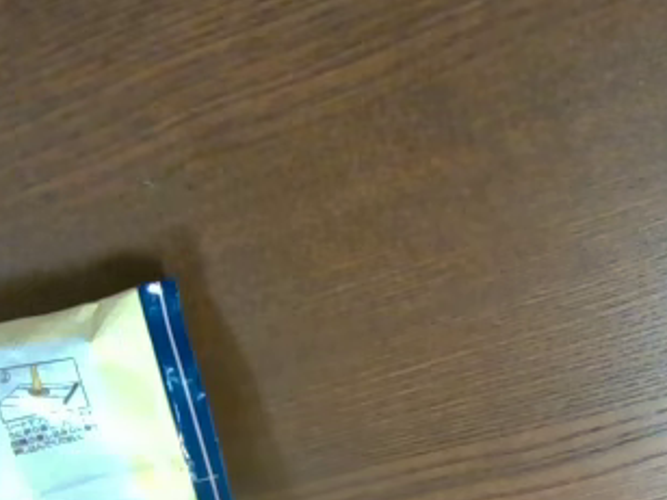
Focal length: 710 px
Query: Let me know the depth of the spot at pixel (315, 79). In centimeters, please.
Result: 24.8
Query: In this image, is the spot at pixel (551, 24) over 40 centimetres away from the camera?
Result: Nope.
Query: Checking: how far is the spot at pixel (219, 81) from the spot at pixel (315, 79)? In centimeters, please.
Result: 3.3
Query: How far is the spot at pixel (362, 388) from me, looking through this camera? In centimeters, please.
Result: 27.6
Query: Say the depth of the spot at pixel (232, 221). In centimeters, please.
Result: 26.7
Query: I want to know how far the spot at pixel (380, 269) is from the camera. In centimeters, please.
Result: 26.1
